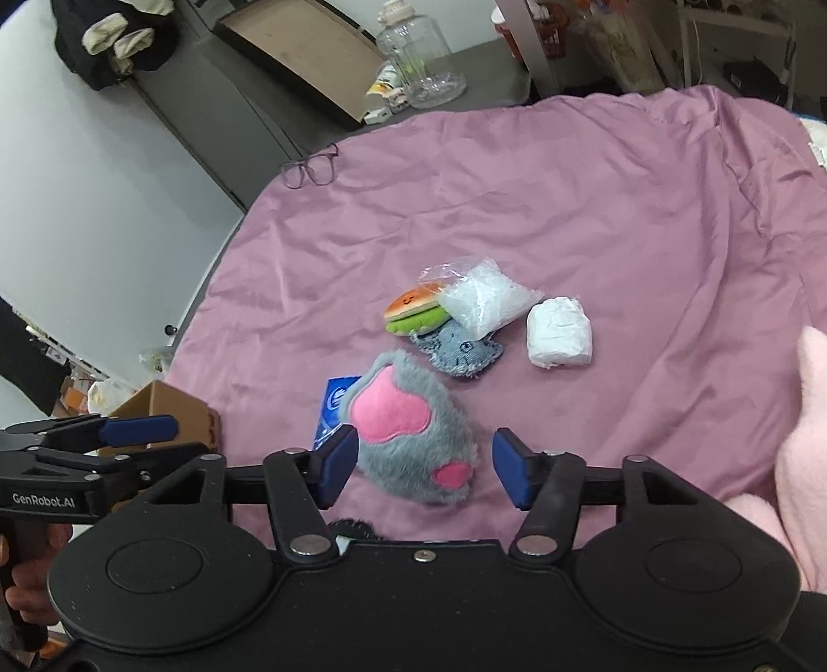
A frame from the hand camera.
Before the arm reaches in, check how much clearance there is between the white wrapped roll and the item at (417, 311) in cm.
~7 cm
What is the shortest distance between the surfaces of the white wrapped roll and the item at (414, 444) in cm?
~6 cm
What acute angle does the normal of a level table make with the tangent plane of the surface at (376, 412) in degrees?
~77 degrees
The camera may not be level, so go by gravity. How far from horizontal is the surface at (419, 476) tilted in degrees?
~59 degrees
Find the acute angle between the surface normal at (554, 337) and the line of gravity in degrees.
~6 degrees
